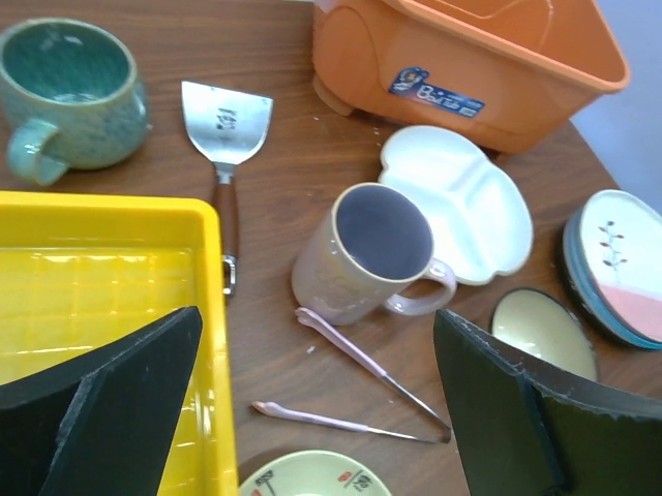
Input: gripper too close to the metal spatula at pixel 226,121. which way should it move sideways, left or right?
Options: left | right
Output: right
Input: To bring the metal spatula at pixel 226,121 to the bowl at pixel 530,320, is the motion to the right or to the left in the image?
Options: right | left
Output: right
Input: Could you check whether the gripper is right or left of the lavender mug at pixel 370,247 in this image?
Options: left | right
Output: left
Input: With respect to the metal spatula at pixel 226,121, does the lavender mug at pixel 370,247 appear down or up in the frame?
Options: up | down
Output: down
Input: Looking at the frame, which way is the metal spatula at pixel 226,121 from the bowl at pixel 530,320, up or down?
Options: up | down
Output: up
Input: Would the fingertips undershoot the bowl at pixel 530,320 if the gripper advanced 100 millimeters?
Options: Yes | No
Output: Yes
